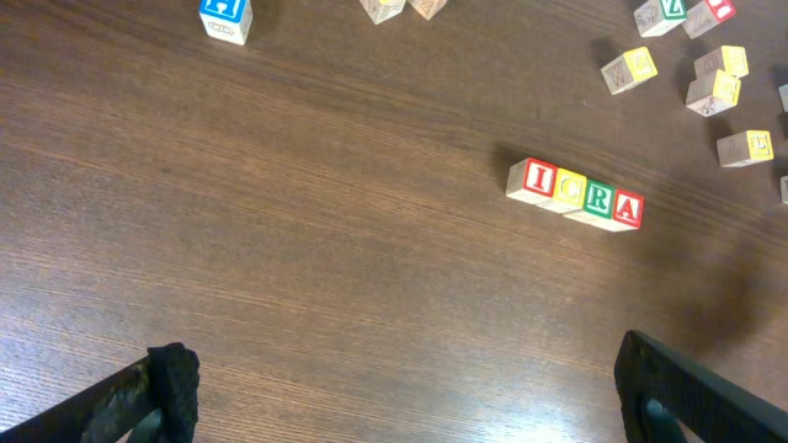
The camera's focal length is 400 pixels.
Q: up/down in my cam frame to face the cube located at <230, 26>
A: up
Q: Where does the cube located at <230, 26> sit laterally compared with the fingertips?
A: left 13 cm
Q: Estimate the distance from the camera to the cube located at <230, 26>.
A: about 31 cm
